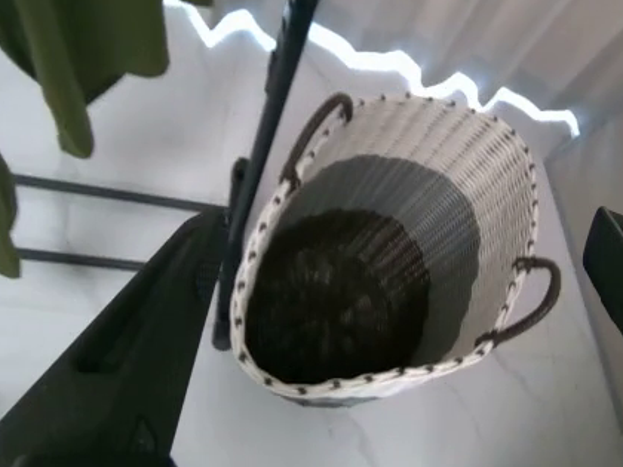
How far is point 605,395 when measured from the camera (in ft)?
3.472

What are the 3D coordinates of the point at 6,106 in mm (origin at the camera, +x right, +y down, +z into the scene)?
(-586, -248, 1004)

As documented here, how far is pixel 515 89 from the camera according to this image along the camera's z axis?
1.390 m

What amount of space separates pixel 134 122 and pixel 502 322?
860 millimetres

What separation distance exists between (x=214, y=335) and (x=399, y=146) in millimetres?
475

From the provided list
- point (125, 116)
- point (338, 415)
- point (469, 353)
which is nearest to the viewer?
point (469, 353)

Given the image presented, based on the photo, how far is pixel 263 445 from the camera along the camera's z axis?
84.6 centimetres

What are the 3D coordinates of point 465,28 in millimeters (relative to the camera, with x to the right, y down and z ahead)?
(404, -540, 1219)

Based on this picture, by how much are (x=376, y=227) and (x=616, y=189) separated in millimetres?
699

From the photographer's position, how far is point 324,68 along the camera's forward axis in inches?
50.30

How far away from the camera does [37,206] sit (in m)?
0.931

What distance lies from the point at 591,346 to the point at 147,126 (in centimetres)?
115.5

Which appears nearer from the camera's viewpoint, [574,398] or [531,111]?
[574,398]

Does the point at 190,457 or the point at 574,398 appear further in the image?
the point at 574,398

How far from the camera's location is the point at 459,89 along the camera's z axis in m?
1.392

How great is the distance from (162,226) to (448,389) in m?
0.666

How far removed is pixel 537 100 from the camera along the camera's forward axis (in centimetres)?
141.9

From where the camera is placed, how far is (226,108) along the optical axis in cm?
113.7

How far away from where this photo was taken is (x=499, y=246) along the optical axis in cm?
69.8

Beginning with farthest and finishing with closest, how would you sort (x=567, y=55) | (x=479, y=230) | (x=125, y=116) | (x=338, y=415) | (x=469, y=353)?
(x=567, y=55)
(x=125, y=116)
(x=338, y=415)
(x=479, y=230)
(x=469, y=353)

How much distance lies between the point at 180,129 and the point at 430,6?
2.230ft

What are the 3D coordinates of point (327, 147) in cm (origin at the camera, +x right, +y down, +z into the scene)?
(2.2, -11.5, 64.1)

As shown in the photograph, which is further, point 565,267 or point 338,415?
point 565,267
